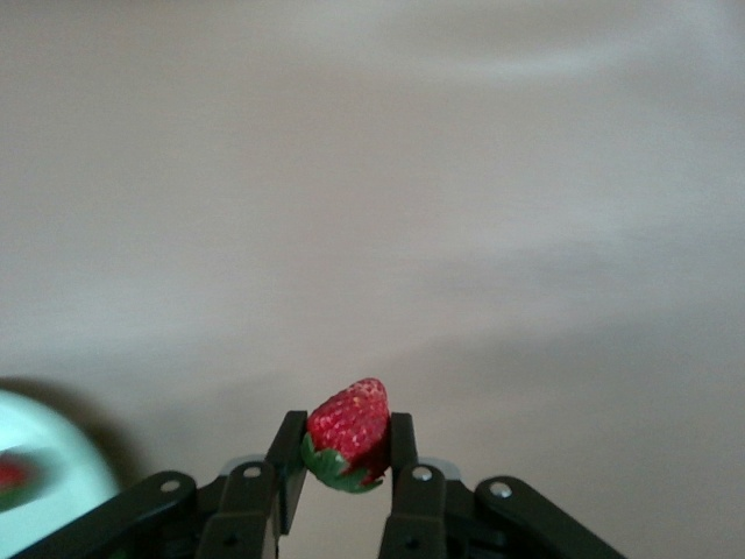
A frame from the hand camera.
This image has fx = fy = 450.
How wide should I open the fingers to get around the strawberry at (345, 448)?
approximately 1.1in
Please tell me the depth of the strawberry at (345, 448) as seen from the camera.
approximately 5.5in
